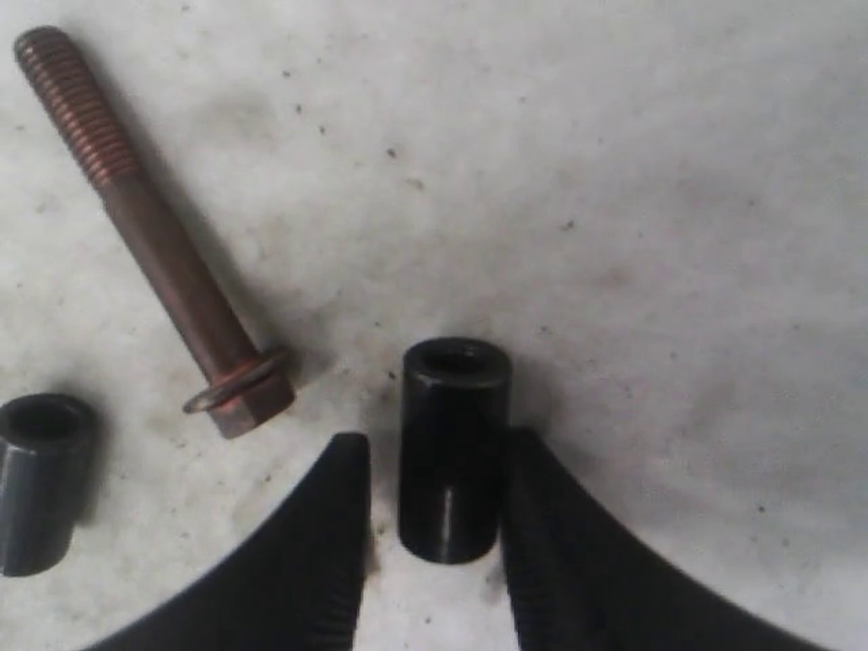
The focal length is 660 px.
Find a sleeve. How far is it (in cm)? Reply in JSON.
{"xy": [455, 468], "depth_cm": 10.1}
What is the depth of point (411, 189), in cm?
10.6
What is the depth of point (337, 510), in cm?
8.8
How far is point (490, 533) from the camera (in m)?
0.108
